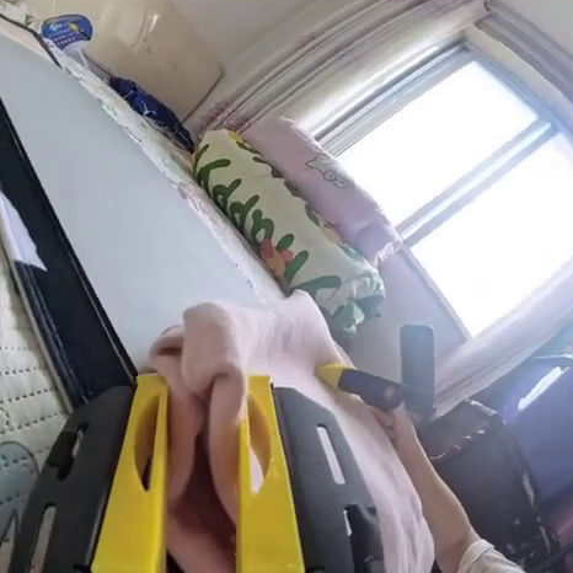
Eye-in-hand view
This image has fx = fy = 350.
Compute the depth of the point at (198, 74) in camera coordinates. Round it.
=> 301 cm
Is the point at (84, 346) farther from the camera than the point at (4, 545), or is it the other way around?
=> The point at (84, 346)
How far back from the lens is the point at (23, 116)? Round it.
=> 48 cm
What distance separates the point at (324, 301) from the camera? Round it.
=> 168 cm
